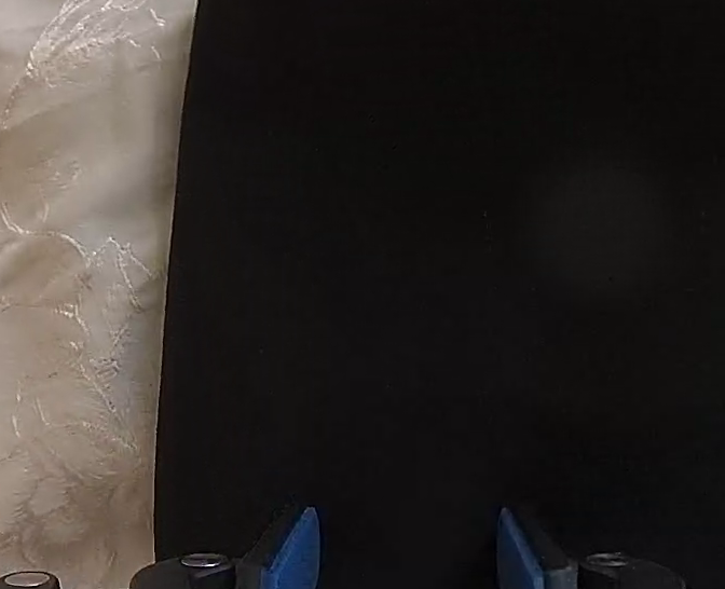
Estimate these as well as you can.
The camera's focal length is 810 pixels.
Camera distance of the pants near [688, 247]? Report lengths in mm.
It's about 170 mm away.
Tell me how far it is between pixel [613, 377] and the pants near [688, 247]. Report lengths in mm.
Around 35 mm, point to point.
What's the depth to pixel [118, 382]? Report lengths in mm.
About 187 mm.
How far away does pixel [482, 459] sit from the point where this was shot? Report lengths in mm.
That's 167 mm.
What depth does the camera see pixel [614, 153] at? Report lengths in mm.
177 mm.
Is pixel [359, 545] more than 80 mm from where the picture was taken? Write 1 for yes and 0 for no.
1
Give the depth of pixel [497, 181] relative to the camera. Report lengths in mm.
Around 180 mm.
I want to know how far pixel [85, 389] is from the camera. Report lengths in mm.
Depth: 187 mm.
